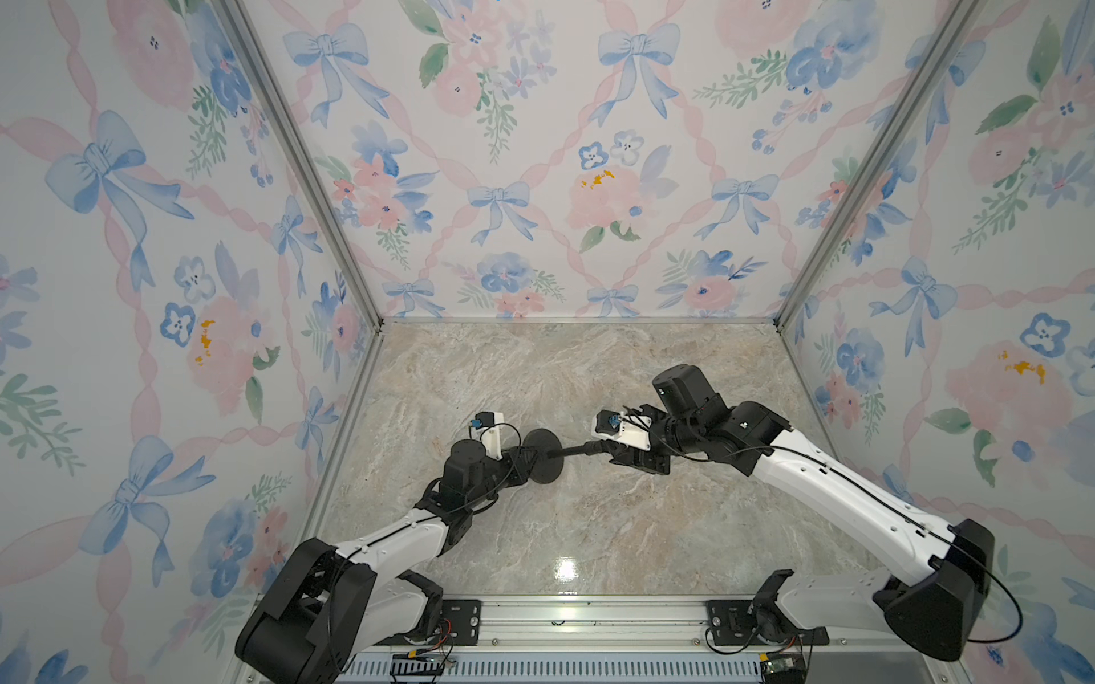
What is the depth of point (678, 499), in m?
0.905
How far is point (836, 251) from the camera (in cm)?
104.1
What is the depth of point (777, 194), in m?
0.973
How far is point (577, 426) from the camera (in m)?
1.017
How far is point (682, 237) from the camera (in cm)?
105.7
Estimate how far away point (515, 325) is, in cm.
122.4
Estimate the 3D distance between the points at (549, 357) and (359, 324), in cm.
54.8
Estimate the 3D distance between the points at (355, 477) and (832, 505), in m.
0.881
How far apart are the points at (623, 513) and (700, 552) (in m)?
0.165
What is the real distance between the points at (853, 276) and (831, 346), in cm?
17.5
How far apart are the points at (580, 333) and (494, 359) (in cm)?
25.6
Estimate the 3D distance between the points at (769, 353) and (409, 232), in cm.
99.4
